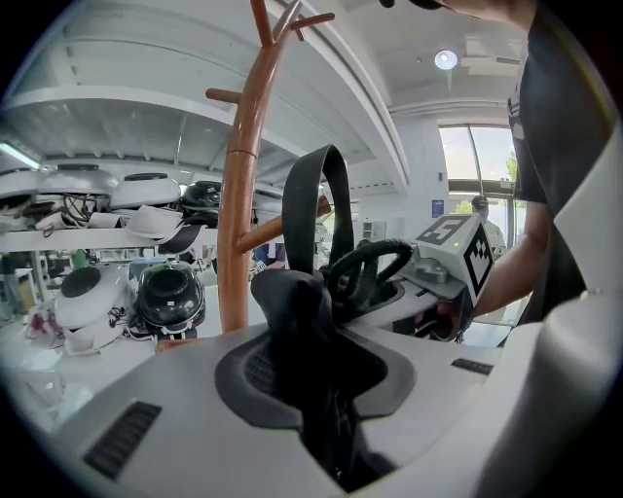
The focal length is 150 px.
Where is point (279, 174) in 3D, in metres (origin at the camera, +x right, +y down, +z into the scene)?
(-0.258, -0.560, 1.040)

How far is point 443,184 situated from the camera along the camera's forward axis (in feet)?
9.06

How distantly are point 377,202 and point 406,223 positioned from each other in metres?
0.97

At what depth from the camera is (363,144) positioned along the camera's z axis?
6.608ft

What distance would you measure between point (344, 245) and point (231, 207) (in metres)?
0.12

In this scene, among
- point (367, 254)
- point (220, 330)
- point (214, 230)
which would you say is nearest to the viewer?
point (367, 254)

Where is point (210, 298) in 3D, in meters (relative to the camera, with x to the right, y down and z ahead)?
(-0.683, 0.336, 0.832)

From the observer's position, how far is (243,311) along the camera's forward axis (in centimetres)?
14.6

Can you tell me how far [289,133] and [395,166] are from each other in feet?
5.93

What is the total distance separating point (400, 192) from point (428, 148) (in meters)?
1.44

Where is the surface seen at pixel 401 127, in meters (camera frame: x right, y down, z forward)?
(2.396, -3.281, 2.991)

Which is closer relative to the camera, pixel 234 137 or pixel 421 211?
pixel 234 137

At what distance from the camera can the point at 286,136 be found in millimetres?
1932

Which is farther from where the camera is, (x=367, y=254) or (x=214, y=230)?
(x=214, y=230)

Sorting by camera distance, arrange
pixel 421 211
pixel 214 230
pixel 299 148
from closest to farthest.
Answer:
1. pixel 214 230
2. pixel 299 148
3. pixel 421 211

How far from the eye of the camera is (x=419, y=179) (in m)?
3.08

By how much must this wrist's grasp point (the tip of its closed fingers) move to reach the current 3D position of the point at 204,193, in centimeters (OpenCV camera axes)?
(-45.2, -27.7, 39.0)

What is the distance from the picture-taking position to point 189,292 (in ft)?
1.76

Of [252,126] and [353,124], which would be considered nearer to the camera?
[252,126]

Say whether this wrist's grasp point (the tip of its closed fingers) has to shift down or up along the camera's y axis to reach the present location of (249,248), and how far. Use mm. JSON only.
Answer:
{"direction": "up", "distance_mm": 53}

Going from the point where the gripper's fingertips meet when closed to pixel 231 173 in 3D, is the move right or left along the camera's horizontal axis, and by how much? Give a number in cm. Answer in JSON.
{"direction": "left", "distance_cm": 8.8}

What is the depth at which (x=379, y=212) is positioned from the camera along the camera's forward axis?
3.83 m

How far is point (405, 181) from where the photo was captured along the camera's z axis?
304.5 centimetres

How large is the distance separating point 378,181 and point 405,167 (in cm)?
82.8

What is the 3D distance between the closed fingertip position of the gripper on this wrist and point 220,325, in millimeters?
723

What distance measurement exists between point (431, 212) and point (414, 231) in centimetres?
65.1

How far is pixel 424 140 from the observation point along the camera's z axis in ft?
9.05
